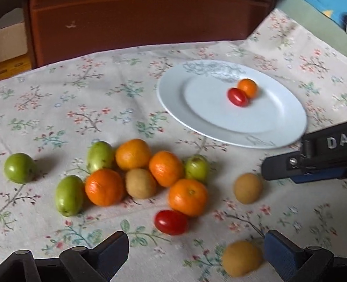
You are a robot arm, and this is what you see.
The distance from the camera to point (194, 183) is 20.9 centimetres.
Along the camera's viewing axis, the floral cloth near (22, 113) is 30.5 centimetres out.
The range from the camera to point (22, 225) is 19.1 centimetres.
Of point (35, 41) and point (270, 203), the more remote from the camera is point (35, 41).
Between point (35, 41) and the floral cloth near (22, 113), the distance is 12.7 centimetres.
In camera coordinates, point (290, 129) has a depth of 30.2 centimetres.
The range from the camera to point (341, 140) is 11.5 centimetres.
